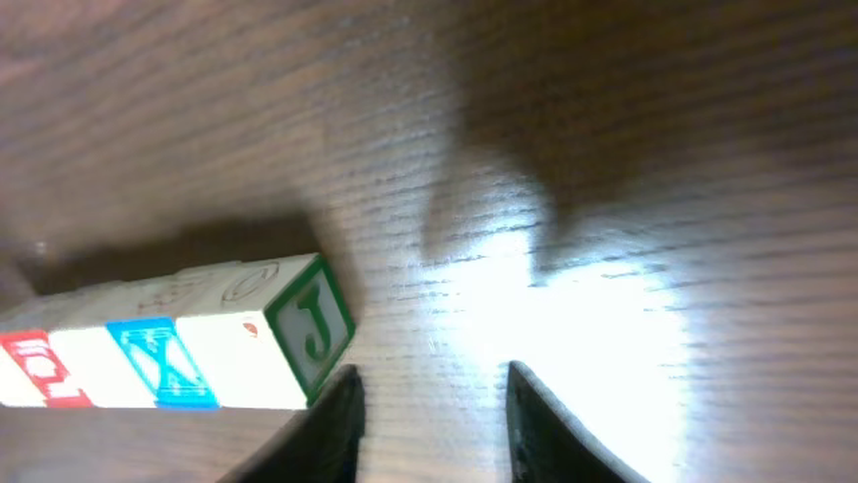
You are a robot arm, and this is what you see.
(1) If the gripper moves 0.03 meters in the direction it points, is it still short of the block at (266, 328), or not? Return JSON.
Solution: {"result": false}
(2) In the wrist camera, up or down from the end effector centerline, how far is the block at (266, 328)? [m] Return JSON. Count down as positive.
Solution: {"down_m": -0.010}
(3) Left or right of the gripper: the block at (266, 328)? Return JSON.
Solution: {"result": "left"}
